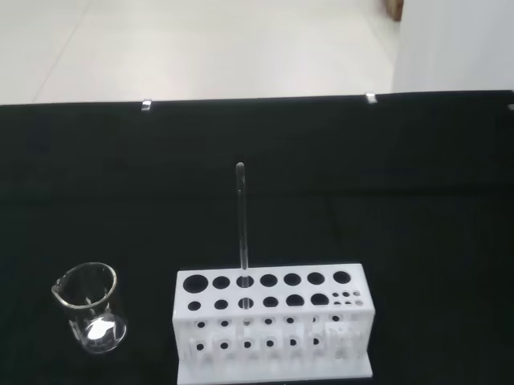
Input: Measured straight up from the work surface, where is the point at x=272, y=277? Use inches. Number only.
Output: 3.3
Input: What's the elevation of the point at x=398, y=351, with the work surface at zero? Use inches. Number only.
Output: 0.0
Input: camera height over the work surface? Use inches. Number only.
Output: 21.4
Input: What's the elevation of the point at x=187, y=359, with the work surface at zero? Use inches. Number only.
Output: 0.7
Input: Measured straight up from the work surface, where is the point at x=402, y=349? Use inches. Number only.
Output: 0.0
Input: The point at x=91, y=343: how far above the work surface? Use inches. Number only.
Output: 0.9
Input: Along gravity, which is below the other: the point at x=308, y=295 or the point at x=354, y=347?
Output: point at x=354, y=347
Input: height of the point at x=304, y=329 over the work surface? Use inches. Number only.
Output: 2.0
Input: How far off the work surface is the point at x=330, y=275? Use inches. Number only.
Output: 3.5
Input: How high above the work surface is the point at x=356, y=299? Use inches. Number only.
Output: 3.5
